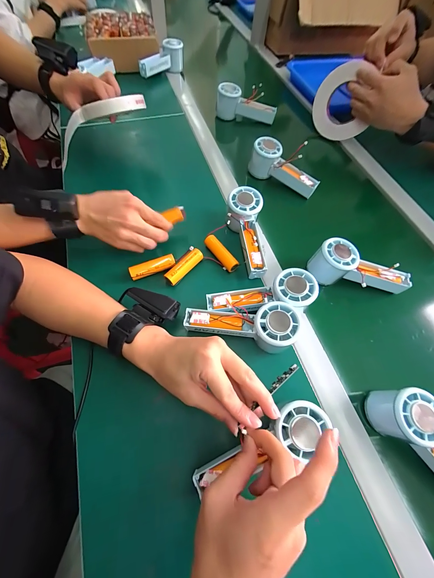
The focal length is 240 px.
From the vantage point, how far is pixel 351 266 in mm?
346

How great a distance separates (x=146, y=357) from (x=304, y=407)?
179 mm

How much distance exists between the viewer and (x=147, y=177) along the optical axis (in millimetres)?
556

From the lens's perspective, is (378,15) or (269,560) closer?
(269,560)

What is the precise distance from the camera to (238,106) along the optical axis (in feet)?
1.94

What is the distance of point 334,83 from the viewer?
0.53m

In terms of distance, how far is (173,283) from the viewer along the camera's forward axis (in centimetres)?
36.7

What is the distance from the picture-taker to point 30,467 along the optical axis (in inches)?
10.99

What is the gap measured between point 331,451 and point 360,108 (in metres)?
0.65

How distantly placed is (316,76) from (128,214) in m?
0.85

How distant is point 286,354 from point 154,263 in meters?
0.24

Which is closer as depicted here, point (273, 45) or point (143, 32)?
point (143, 32)

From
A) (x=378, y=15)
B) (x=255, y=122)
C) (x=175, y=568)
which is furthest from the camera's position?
(x=378, y=15)

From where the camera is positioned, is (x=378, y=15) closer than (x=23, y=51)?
No

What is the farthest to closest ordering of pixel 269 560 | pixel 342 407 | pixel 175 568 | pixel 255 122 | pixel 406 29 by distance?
pixel 255 122
pixel 406 29
pixel 342 407
pixel 175 568
pixel 269 560

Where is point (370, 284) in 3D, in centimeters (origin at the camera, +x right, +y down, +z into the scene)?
(24.7, -0.8, 37.9)

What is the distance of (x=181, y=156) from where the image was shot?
0.54 meters

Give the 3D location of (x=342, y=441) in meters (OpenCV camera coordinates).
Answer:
(0.155, 0.187, 0.290)

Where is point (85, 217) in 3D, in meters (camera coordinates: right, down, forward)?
(-0.192, -0.104, 0.344)

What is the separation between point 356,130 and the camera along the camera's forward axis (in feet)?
1.83

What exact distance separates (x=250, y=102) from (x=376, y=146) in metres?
0.32

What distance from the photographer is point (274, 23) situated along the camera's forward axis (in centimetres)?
77.4

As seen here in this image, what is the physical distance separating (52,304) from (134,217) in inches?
6.13
